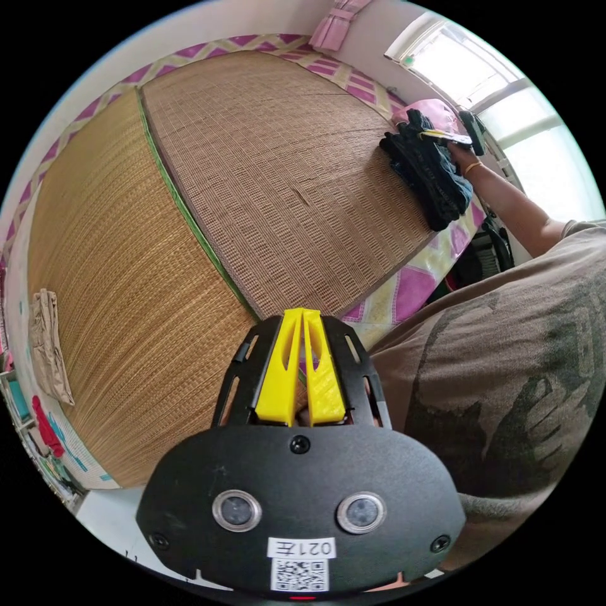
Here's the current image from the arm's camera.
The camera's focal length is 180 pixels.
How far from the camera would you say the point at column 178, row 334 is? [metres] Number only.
0.412
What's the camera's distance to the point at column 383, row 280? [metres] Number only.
0.577
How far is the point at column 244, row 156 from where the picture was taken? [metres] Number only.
0.450
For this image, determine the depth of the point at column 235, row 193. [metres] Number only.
0.448
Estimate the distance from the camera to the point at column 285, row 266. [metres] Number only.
0.491
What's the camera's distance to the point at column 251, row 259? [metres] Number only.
0.466
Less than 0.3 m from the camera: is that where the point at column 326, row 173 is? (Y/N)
N
